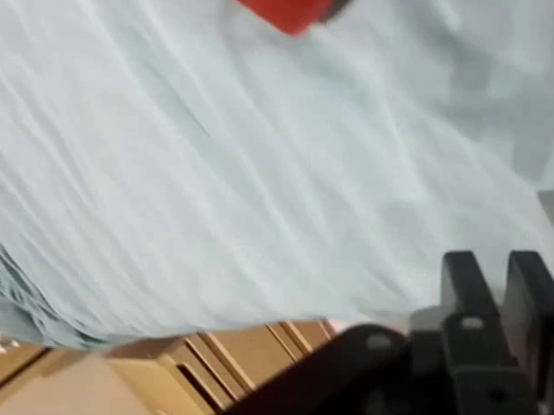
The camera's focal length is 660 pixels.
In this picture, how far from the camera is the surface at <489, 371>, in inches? 3.9 inches from the camera.
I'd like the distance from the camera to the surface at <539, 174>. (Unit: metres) It's 0.180 metres away.
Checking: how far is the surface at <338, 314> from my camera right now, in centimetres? The depth is 34.5 centimetres.
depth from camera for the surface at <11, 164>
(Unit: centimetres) The camera is 66.4 centimetres from the surface at <11, 164>.
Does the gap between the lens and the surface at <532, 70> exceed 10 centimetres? Yep.
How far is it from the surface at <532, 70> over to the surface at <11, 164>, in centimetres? Roughly 58.9 centimetres in a straight line.
